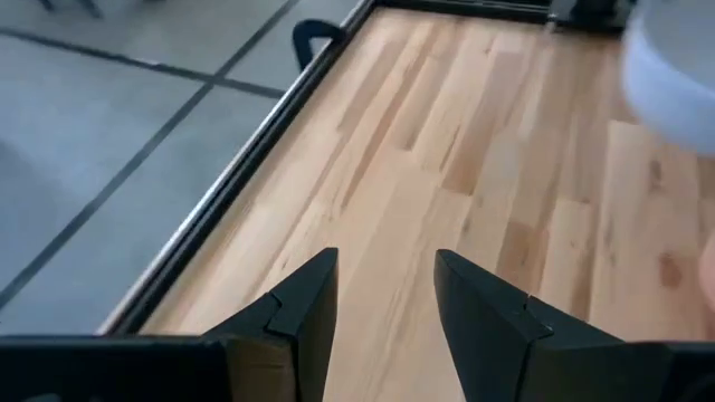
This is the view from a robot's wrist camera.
Operator: Give me the range from the camera to pixel <134, 82>. No need to be exact.
Robot: 2.3m
Operator: i need the depth for pixel <225, 102>
No need to be exact.
Robot: 2.0m
Operator: Quick one: depth of pixel <402, 24>? No need to be exact.
Robot: 0.6m
Operator: please estimate depth for pixel <95, 53>
No need to be exact.
Robot: 2.5m
